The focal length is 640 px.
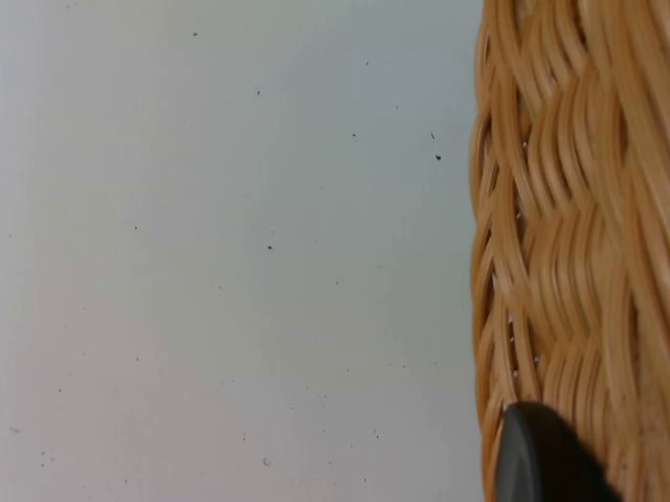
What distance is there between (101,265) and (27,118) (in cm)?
6.0

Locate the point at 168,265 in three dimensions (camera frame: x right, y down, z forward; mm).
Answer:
(-66, 1, 248)

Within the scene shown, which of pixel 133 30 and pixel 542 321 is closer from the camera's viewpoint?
pixel 542 321

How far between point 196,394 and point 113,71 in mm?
130

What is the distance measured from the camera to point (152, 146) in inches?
10.04

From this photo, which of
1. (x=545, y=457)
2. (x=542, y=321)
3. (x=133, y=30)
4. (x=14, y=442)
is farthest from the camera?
(x=133, y=30)

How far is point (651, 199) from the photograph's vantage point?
0.09m

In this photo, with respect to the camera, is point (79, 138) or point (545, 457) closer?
point (545, 457)

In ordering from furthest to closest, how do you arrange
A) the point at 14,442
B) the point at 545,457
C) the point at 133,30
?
the point at 133,30, the point at 14,442, the point at 545,457

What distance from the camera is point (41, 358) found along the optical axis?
0.22 m

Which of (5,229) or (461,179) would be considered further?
(461,179)

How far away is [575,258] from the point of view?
0.10 metres

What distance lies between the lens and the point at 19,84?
23.9 centimetres

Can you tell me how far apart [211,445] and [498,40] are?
0.18m

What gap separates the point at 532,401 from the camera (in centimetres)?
11.5

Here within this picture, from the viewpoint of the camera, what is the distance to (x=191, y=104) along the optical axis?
26.5 centimetres

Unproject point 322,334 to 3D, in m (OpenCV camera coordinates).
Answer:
(-0.007, 0.030, 0.269)

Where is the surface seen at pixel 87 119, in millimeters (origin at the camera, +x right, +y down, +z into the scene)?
(-96, -54, 247)

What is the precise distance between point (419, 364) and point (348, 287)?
4.7 centimetres

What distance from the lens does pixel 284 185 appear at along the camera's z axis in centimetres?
27.5

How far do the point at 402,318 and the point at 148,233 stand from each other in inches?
4.48

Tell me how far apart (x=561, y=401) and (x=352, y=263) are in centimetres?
17.8

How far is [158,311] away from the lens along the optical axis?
0.24 meters
